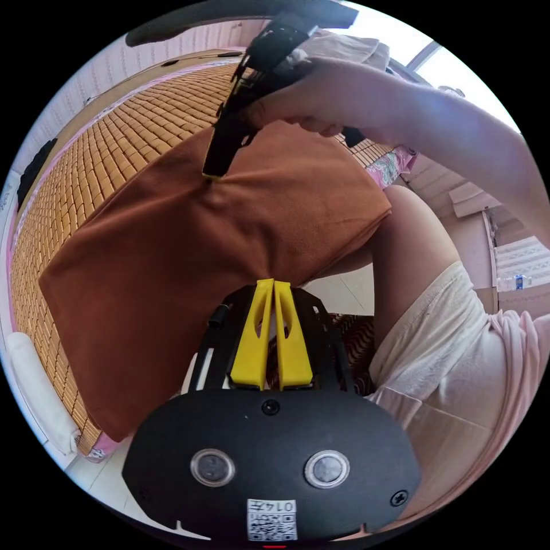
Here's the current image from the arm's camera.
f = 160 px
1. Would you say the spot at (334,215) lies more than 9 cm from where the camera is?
yep
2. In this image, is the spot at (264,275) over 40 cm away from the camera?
nope
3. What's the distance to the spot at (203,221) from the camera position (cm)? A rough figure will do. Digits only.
16
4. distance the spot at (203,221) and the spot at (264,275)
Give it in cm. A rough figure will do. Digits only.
9
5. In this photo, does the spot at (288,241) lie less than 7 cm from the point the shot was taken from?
nope
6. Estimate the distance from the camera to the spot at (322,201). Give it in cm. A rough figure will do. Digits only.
19
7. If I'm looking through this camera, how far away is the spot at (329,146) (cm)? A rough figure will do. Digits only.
21
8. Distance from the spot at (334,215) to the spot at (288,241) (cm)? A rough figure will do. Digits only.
8
